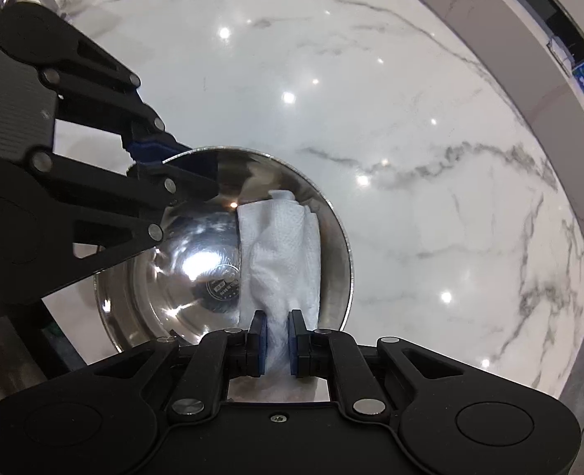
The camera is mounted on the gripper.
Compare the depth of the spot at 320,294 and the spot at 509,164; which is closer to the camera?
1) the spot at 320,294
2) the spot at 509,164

1

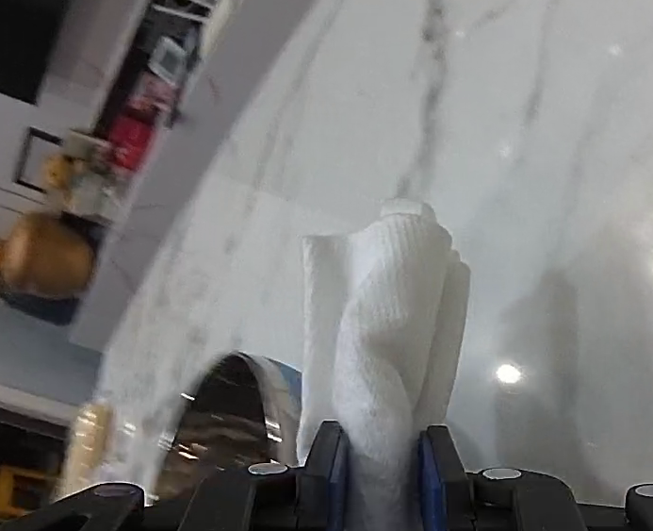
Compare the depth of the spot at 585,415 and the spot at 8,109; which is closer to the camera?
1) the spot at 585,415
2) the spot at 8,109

1

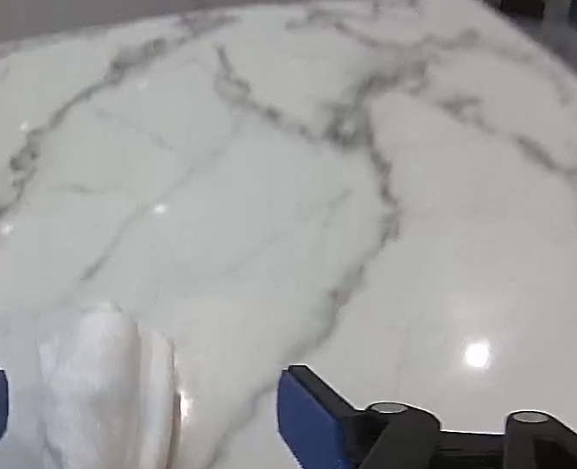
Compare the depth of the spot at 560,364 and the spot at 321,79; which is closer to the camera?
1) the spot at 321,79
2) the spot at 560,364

2

